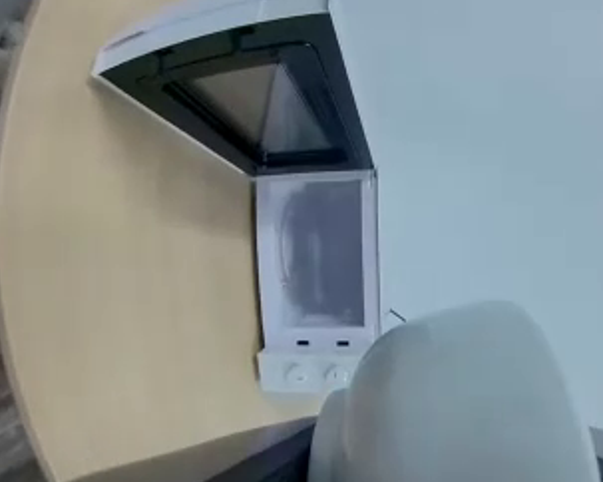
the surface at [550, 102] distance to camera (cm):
82.5
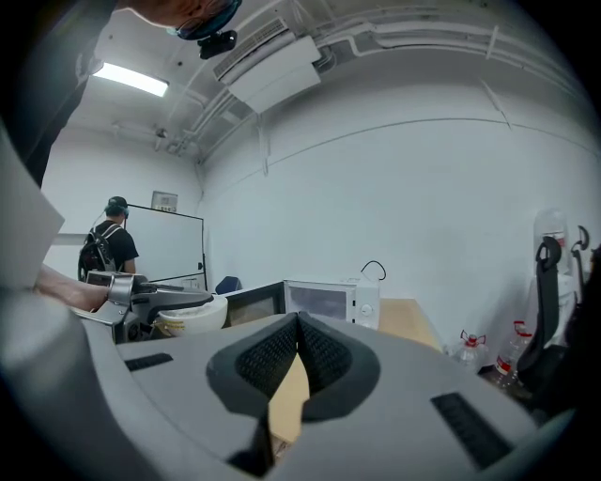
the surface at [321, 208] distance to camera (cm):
115.0
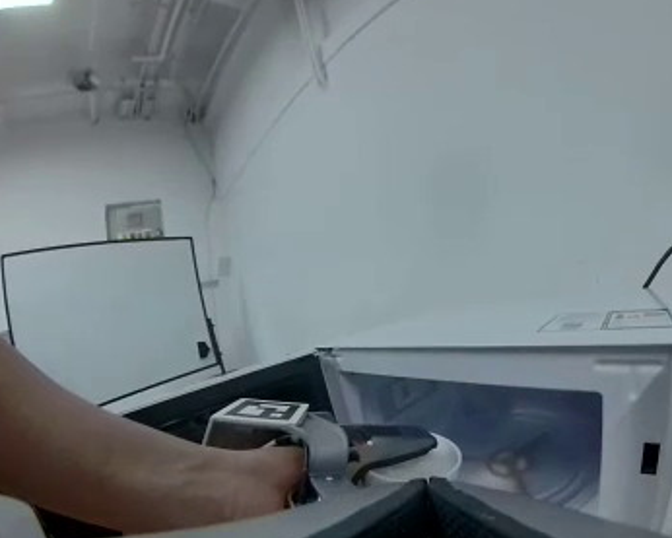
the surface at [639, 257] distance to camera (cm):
40.0
